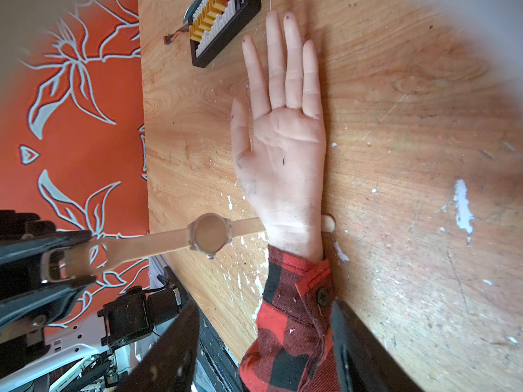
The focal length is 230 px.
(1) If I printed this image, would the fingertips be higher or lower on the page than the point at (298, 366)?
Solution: higher
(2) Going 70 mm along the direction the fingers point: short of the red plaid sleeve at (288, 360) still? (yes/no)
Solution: no
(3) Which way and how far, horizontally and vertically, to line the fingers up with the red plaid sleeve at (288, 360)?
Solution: 18 mm to the right and 112 mm down
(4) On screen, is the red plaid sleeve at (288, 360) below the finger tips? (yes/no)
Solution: yes
